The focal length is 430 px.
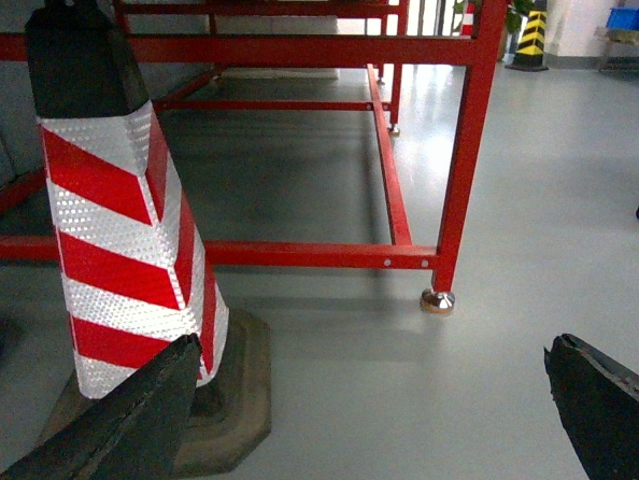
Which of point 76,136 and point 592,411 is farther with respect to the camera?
point 76,136

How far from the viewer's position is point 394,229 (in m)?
1.022

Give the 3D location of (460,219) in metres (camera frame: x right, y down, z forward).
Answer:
(0.287, -0.042, 0.867)

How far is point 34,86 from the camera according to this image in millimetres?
489

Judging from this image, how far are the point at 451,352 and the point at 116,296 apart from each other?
2.073ft

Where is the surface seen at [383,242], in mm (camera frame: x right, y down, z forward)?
(185, 8, 1246)

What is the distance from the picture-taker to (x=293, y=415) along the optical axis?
741 millimetres

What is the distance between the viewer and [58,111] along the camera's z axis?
0.500 m

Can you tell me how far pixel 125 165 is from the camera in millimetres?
530

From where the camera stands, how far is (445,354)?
863 millimetres

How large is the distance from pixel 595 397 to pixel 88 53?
558mm

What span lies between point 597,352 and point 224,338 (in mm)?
729

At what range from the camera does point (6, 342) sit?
91.2 cm

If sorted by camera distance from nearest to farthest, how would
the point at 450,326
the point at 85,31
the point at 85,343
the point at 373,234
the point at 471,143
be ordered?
the point at 85,31 < the point at 85,343 < the point at 471,143 < the point at 450,326 < the point at 373,234

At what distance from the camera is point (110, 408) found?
76mm

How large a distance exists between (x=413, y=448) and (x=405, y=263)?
1.244ft

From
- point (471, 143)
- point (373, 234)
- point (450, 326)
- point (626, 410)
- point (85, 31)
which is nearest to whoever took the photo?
point (626, 410)

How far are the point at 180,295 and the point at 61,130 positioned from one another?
0.824ft

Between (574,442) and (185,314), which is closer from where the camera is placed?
(574,442)

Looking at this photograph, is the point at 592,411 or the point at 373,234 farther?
the point at 373,234

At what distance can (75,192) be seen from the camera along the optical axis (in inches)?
21.03

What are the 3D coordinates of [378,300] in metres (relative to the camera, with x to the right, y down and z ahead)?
(0.139, 0.145, 1.015)
